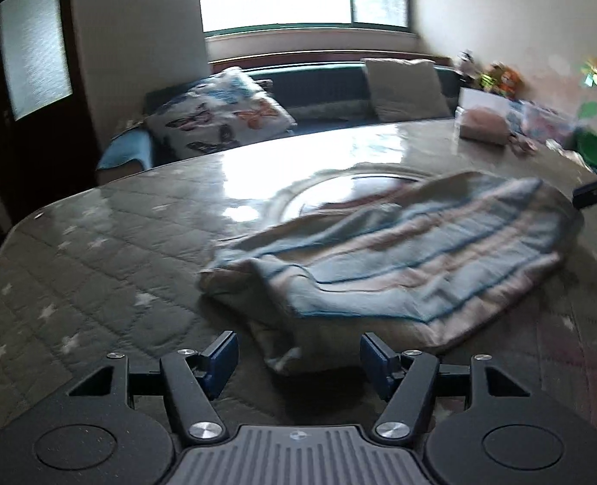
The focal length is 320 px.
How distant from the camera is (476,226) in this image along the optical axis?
0.319 meters

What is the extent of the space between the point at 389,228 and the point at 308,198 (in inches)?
4.73

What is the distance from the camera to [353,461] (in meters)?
0.051

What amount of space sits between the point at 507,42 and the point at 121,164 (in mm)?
2590

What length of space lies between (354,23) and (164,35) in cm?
177.8

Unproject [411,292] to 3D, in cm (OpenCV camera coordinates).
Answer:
(9.1, 4.0, 24.3)

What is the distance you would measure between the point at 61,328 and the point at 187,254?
15.2 cm

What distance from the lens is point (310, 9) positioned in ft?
7.322

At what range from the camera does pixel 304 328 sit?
0.589ft

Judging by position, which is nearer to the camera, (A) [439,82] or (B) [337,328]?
(B) [337,328]

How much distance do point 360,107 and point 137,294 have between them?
2006 mm

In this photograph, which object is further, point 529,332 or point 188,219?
point 188,219

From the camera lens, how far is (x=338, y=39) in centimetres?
233.4

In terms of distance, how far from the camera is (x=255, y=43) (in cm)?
215.0

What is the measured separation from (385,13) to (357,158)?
115.15 inches

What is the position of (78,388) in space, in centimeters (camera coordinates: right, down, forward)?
(-6.2, 4.0, 6.7)

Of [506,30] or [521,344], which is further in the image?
[506,30]

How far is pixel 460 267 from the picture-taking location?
0.866ft

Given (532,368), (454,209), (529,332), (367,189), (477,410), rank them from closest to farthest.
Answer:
(477,410)
(532,368)
(529,332)
(454,209)
(367,189)

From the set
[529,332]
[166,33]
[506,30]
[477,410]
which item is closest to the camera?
[477,410]

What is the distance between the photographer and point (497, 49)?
176.7cm

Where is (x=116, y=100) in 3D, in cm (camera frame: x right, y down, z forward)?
(-106.4, -85.0, 152.5)

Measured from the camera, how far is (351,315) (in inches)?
7.25
